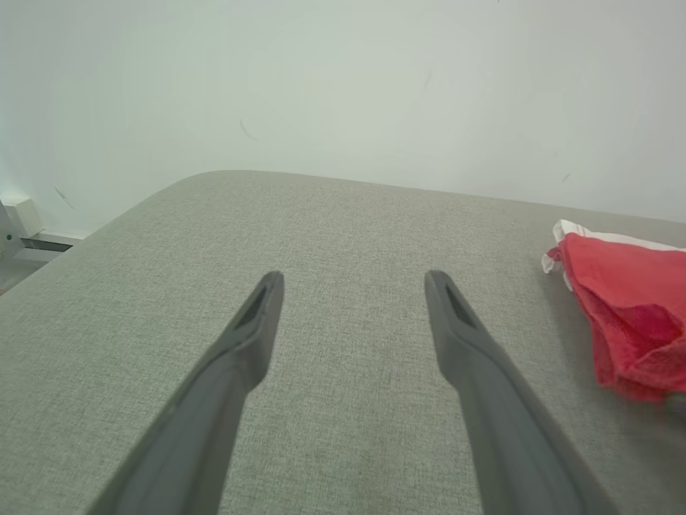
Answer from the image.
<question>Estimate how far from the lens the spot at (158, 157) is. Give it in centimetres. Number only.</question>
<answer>70.0</answer>
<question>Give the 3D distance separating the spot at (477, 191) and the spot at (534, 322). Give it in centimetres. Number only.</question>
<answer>43.3</answer>
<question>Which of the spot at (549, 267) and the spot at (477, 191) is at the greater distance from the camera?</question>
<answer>spot at (477, 191)</answer>
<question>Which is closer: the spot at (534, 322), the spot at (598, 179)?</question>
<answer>spot at (534, 322)</answer>
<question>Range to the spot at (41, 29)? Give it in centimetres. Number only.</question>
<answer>61.4</answer>
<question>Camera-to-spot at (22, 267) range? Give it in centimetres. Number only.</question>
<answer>79.5</answer>
